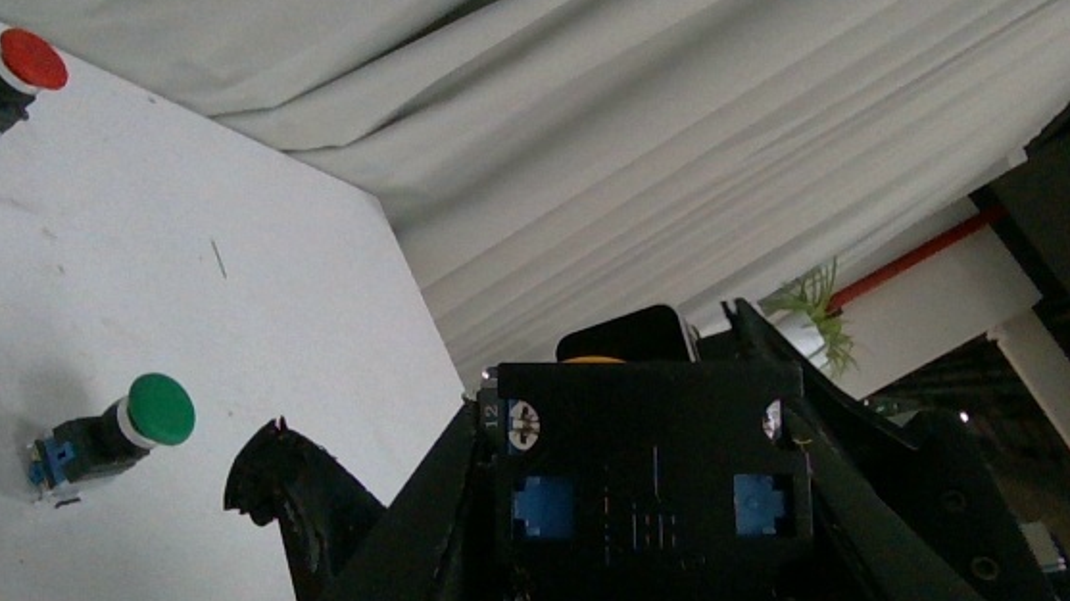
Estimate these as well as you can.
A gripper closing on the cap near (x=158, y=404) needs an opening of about 3.6 cm.
